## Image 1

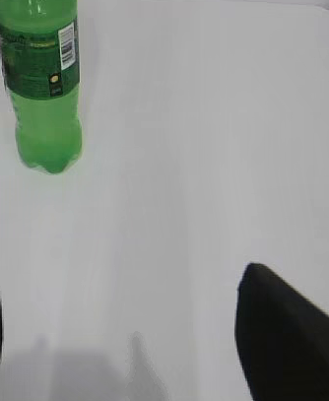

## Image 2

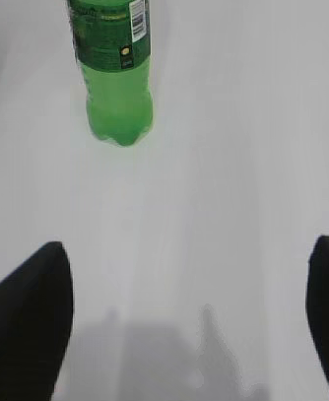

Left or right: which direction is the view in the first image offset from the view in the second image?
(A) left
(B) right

B

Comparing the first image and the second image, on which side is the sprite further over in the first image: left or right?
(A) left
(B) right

A

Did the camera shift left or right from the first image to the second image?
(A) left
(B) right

A

